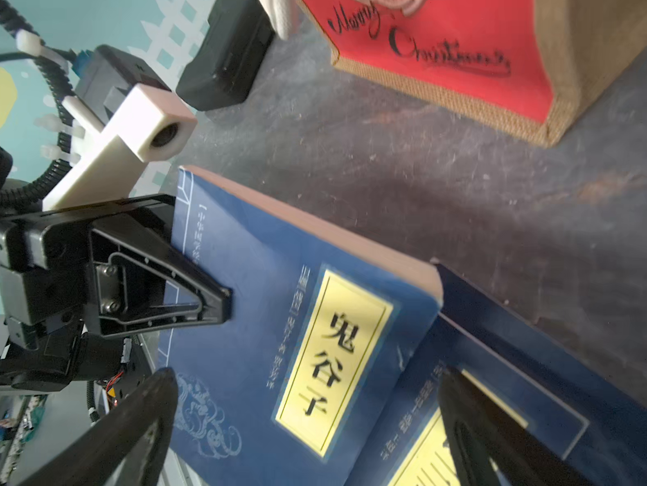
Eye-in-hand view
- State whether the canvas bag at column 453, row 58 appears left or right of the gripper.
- right
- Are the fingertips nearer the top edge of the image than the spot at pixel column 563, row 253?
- no
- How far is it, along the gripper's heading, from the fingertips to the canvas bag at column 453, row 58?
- about 155 mm
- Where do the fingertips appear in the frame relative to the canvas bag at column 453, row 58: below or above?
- below
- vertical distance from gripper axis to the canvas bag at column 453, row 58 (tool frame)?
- 103 mm up
